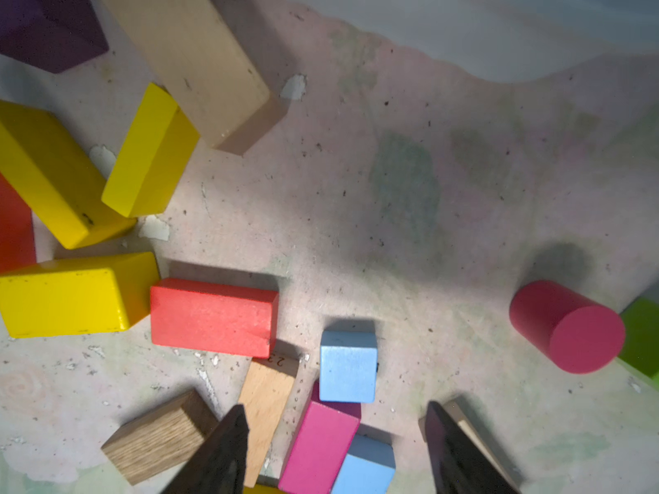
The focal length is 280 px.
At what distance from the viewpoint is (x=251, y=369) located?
140 millimetres

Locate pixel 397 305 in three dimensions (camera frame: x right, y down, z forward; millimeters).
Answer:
(35, 29, 145)

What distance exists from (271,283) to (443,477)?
102mm

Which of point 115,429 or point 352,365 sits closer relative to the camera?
point 352,365

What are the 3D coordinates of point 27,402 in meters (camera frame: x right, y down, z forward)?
(-0.185, 0.089, 0.167)

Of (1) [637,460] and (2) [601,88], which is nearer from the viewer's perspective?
(2) [601,88]

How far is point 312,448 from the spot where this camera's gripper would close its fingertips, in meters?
0.072

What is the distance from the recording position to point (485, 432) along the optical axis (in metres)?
0.158

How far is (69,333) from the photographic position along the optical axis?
0.125 m

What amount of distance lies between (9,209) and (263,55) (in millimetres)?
136

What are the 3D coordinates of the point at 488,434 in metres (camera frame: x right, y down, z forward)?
(0.092, 0.102, 0.158)

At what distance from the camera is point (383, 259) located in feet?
0.459

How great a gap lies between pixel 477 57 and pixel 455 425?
13.3 centimetres

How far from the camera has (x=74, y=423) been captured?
0.169 metres

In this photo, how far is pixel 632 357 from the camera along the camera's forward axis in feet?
0.413

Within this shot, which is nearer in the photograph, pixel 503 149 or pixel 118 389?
pixel 503 149

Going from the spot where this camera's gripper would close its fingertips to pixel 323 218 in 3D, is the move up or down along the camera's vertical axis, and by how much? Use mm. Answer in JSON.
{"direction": "up", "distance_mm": 66}

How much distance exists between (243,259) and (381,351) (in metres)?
0.087

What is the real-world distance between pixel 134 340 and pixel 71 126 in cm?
10.5

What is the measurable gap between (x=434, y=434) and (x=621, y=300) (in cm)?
13.2

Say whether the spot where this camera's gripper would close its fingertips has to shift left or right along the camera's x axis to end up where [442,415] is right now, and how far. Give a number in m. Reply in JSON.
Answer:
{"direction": "right", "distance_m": 0.033}

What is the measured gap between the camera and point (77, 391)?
16.4cm

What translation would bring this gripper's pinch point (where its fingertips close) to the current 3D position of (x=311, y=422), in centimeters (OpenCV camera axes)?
(-1.0, 3.3, 5.0)

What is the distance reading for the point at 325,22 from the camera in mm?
120

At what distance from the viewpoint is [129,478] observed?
0.519 ft
